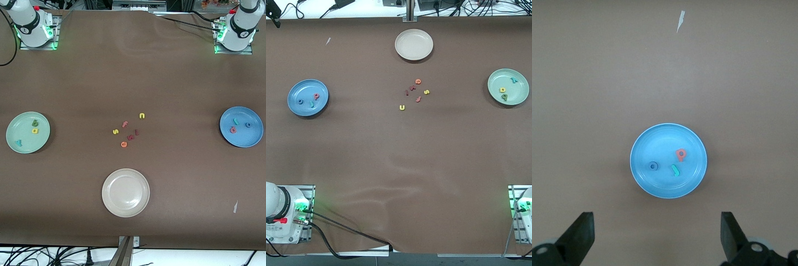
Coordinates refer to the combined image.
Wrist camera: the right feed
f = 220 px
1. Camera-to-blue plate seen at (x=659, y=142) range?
22.2 inches
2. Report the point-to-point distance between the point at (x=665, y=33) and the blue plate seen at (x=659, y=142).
10.8 inches
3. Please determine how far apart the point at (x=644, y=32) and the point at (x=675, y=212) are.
18.9 inches
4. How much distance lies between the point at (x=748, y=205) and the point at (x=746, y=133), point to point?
7.8 inches
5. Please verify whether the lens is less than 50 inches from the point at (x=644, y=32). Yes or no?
yes
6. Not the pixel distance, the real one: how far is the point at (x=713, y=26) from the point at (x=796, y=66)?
9.3 inches
